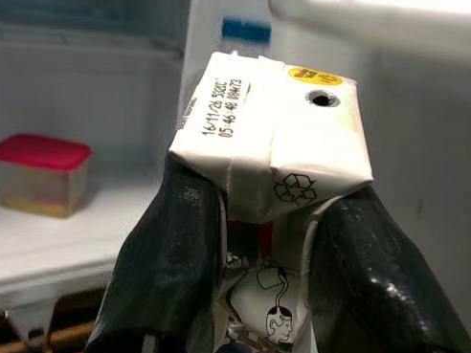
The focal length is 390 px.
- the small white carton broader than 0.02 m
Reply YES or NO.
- YES
